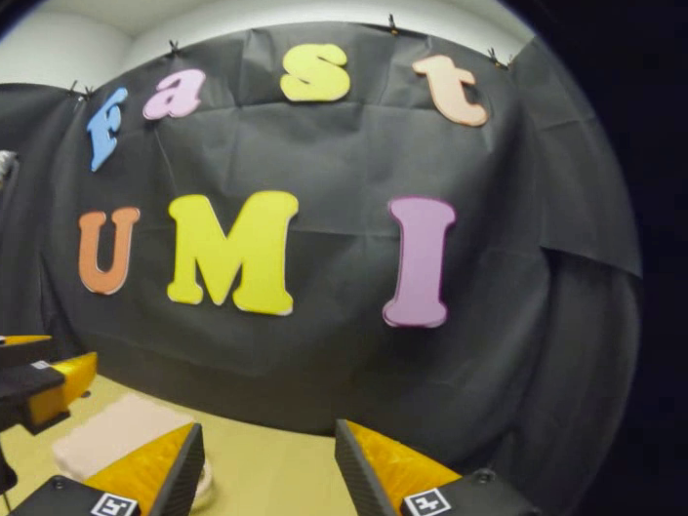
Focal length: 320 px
How far back from the lens is point 525,289?
75.9 centimetres
Point 242,342 is less than 190 centimetres from camera, true?
yep
Can you tell if point 327,251 is more than 100 centimetres away from the camera?
nope
